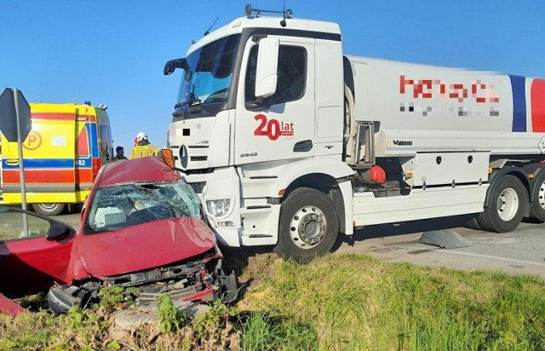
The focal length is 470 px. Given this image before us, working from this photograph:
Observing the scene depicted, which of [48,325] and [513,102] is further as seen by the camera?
[513,102]

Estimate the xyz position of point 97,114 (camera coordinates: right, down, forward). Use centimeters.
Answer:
(-480, -167, 1293)

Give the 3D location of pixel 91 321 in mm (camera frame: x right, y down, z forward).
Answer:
(-1196, 965, 3115)

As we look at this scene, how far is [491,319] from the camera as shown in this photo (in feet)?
13.5

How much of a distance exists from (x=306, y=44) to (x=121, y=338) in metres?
4.83

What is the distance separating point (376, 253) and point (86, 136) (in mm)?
8713

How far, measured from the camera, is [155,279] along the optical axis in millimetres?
4352

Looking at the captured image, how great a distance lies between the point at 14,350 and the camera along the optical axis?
2988mm

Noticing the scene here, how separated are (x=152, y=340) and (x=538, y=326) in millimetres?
3182

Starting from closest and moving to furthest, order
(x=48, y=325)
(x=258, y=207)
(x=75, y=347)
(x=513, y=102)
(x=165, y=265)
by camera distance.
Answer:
(x=75, y=347), (x=48, y=325), (x=165, y=265), (x=258, y=207), (x=513, y=102)

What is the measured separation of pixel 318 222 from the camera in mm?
6836

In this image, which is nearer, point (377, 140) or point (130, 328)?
point (130, 328)

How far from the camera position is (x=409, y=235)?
891cm

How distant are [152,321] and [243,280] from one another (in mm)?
2914

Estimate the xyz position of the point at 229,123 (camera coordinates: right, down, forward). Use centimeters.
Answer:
(-56, -68, 616)

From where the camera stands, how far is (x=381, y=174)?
757cm

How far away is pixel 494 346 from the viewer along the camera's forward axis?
3.35 meters

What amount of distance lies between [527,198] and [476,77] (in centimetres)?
279

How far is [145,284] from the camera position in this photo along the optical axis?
4340mm

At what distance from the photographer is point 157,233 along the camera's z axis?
492 cm

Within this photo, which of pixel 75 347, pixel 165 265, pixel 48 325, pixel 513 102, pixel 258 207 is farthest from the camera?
pixel 513 102

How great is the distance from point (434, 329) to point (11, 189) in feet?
39.4

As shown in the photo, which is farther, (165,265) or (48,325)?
(165,265)
